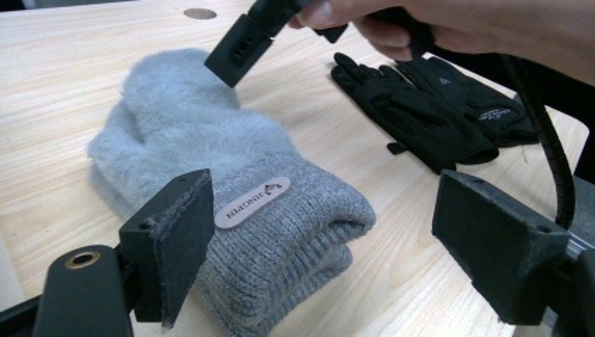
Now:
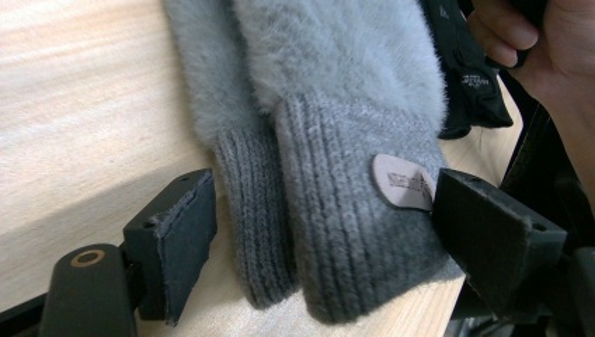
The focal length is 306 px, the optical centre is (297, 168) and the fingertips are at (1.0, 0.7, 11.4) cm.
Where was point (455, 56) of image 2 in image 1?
[468, 104]
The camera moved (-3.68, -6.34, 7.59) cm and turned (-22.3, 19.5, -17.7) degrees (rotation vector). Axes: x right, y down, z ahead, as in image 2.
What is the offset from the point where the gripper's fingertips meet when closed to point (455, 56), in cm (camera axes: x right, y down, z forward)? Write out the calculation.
Same point in image 1: (468, 104)
Lens distortion: small
Without the rotation = (468, 104) rotated by (22.3, -19.5, 17.7) degrees = (392, 25)
Shift in x = 392 - 455 = -63 px
Pixels from centre = 392 - 297 = 95 px
Depth = (focal length * move right - pixels from centre * move ahead) / shift = (306 * (-3.68) - 95 * 7.59) / (-63) = (-1126.08 - 721.05) / (-63) = -1847.13 / (-63) = 29.3 cm
Right of the camera = (x - centre x) * depth / focal length = (455 - 297) * 29.3 / 306 = 15.1 cm
Down from the camera = (y - centre y) * depth / focal length = (56 - 168) * 29.3 / 306 = -10.7 cm
Offset = (right, down, depth) - fingertips = (15.1, -10.7, 29.3) - (1.0, 0.7, 11.4) = (14.1, -11.4, 17.9) cm
Is that point where the fingertips would close? no
